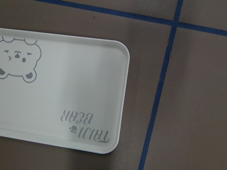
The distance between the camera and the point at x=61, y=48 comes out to 33 cm.
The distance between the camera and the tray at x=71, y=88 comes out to 33 cm.
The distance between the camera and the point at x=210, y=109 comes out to 31 cm.
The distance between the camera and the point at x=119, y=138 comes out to 33 cm.
